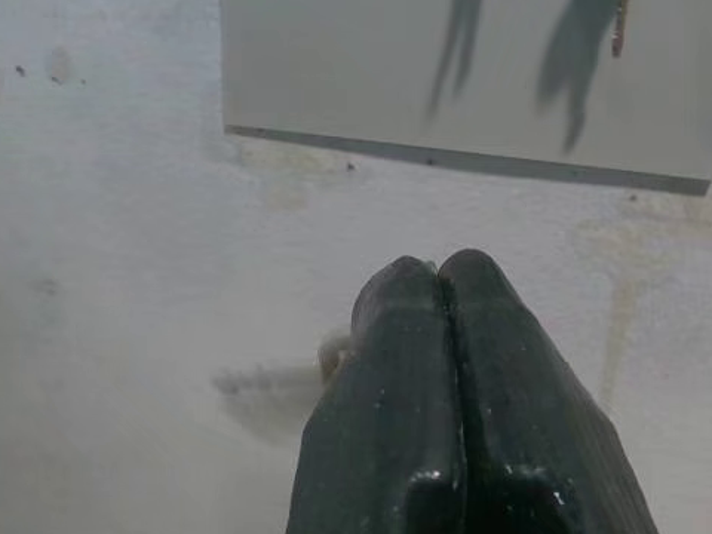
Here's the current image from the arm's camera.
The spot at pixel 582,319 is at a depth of 0.35 m.
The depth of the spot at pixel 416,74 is 0.34 m.
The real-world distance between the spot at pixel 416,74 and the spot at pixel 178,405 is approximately 0.35 m.
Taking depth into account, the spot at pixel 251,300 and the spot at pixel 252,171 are 0.10 m apart.
